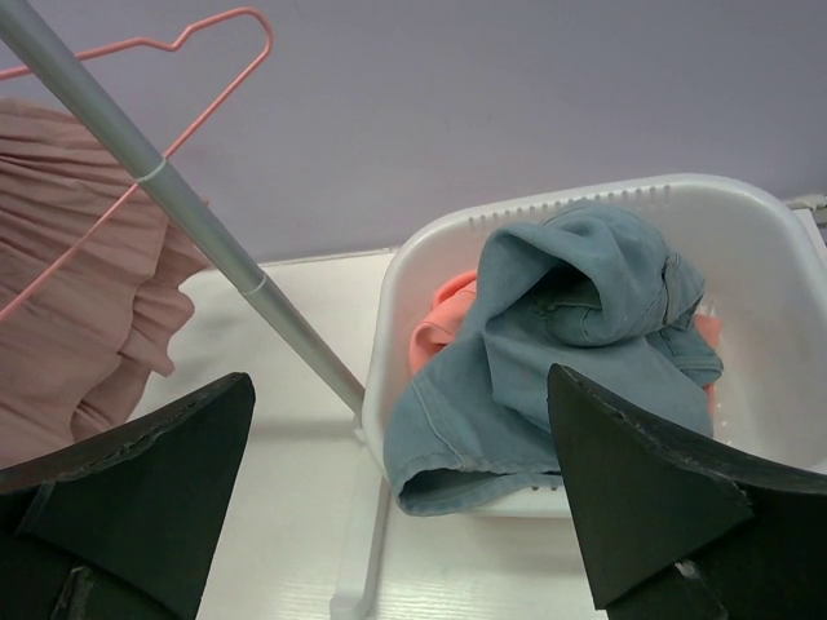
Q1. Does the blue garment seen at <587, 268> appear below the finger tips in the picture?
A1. no

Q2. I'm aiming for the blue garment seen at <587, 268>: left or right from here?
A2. right

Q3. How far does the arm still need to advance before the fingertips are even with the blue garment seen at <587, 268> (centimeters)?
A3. 12.3

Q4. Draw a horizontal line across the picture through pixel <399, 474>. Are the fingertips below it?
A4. no

